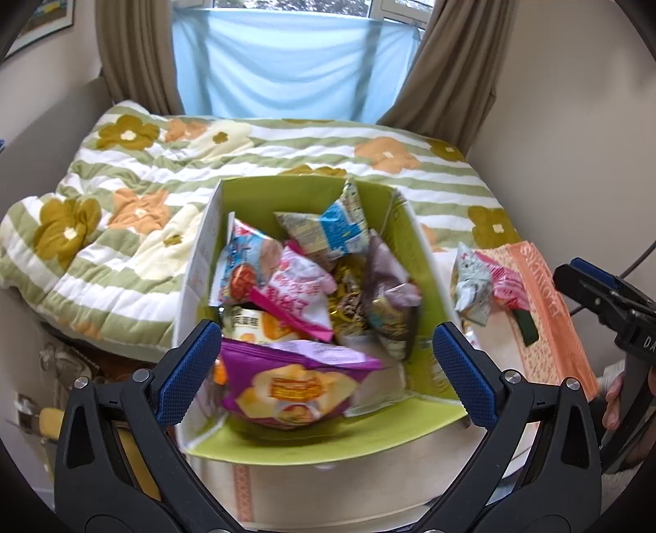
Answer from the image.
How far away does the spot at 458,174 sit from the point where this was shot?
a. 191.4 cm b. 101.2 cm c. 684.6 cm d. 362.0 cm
b

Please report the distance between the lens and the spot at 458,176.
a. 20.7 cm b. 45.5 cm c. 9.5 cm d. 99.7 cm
d

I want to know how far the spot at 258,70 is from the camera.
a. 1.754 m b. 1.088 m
b

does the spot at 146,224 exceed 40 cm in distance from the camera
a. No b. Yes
b

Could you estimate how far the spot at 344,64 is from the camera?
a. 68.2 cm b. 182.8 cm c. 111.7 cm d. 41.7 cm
c

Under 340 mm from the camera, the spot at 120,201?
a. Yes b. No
b

